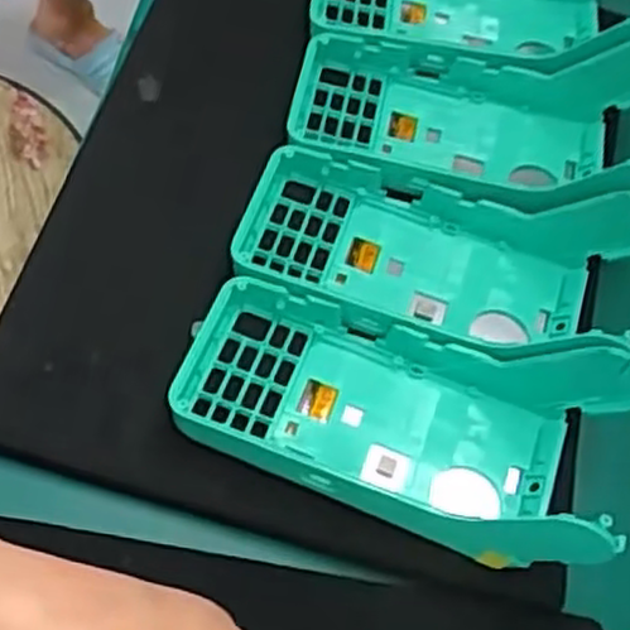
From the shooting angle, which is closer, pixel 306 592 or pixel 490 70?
pixel 306 592

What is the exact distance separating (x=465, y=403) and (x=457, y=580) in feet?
0.244

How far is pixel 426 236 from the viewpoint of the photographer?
43.4cm

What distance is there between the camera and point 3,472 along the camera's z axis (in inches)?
14.29

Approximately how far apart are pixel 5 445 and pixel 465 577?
18.8 cm

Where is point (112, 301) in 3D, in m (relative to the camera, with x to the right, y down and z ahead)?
(-0.087, -0.006, 0.396)

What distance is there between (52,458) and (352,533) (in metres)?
0.122

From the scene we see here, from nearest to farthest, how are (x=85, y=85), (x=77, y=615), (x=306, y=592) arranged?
(x=77, y=615) < (x=306, y=592) < (x=85, y=85)

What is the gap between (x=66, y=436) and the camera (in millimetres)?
359

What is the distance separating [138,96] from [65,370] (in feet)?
0.503

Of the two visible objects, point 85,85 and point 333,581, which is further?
point 85,85

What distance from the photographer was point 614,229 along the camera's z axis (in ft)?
1.339

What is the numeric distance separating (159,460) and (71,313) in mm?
79

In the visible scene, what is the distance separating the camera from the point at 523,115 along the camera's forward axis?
0.479 metres

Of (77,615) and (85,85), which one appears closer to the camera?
(77,615)

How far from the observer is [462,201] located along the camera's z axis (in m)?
0.428

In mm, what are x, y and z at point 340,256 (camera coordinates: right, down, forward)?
(11, -26, 423)

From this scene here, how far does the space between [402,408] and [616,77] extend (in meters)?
0.202

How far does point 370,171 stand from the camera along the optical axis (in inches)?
17.07

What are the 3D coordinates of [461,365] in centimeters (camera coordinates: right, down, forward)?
(6.1, 2.1, 38.7)

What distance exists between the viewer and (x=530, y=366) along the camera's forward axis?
37.3 centimetres

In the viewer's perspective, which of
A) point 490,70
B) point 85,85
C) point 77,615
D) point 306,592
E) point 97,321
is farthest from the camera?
point 85,85

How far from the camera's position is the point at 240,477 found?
0.359m
